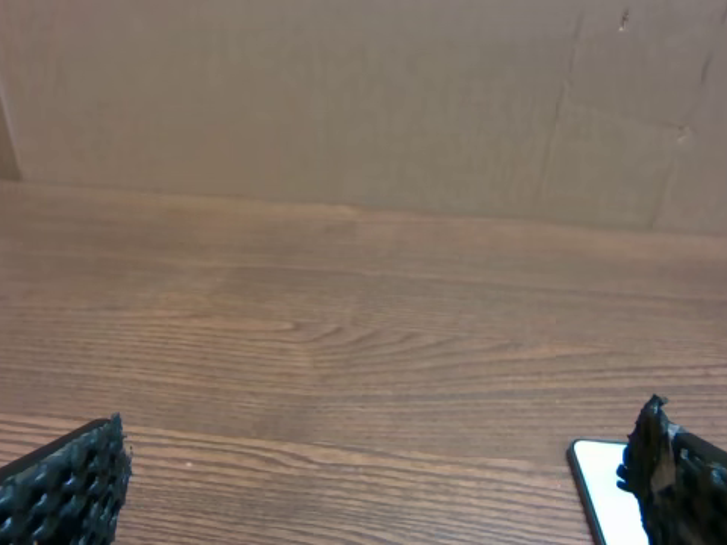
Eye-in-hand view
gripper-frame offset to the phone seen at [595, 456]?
right by 0.141 m, down by 0.156 m, forward by 0.146 m
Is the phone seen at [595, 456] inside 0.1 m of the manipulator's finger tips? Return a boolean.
false
